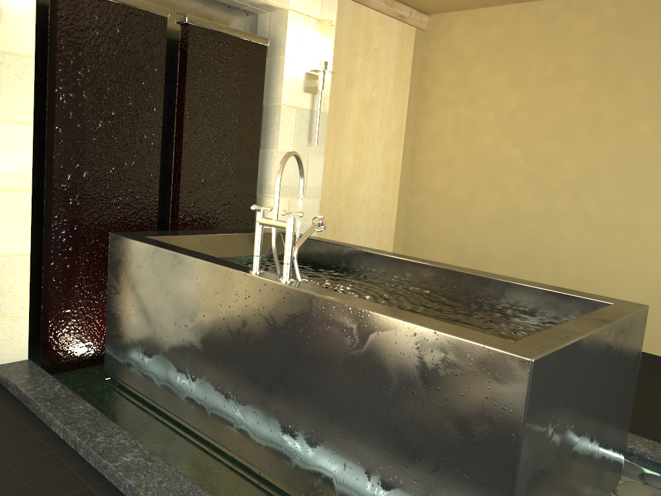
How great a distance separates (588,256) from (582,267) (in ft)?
0.33

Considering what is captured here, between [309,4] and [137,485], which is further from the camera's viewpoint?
[309,4]

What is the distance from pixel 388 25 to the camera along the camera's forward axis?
16.4 ft

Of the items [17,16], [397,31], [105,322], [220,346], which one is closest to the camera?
[220,346]

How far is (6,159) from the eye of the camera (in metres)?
2.64

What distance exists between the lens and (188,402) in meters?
2.38

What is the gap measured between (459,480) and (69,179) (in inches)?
92.1

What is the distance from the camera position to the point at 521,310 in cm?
241

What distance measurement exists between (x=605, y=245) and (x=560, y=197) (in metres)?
0.51

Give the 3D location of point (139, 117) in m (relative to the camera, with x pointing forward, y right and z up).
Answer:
(3.11, -1.04, 0.66)

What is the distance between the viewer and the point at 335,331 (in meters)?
1.81

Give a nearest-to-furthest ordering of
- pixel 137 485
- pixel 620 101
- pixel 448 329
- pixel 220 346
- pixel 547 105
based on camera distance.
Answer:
pixel 448 329
pixel 137 485
pixel 220 346
pixel 620 101
pixel 547 105

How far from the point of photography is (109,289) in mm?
2809

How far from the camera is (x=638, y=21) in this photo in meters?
4.22

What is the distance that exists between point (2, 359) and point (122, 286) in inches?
27.4

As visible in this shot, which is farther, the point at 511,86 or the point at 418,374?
the point at 511,86

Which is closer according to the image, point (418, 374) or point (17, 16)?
point (418, 374)

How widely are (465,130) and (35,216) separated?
11.9 feet

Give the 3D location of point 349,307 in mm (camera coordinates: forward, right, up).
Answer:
(1765, 59, -211)

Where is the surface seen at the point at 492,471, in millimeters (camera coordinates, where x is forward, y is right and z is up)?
(1461, 414, -593)

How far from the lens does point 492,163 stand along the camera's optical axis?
5038 mm

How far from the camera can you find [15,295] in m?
2.76

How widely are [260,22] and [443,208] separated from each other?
2.44 metres
